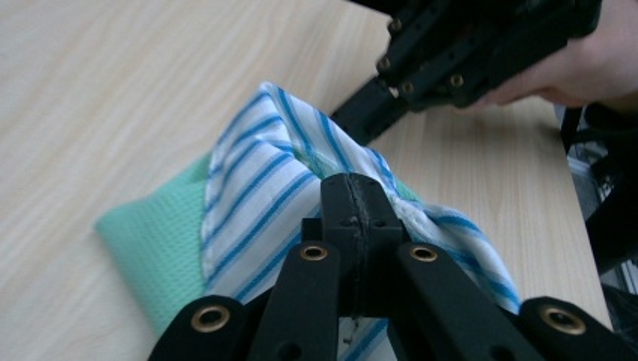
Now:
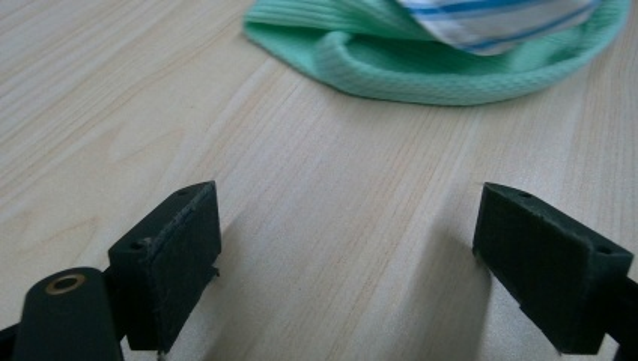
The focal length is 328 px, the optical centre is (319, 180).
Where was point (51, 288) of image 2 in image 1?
on the gripper
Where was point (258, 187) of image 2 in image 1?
out of view
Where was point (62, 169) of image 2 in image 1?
out of view
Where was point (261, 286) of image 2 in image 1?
out of view
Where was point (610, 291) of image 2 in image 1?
on the gripper
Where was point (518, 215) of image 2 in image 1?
on the gripper
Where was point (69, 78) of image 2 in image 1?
out of view
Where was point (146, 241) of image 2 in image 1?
on the gripper
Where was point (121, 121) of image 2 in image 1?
out of view
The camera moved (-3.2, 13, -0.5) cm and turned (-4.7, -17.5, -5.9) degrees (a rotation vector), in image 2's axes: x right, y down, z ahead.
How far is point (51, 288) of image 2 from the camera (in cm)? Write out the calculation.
Match in image 1: it moves with the camera, so can't triangulate
Depth by eye ≈ 5.6 cm
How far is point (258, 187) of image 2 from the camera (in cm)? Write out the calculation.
Match in image 1: out of view, so can't triangulate
Depth by eye ≈ 11.4 cm
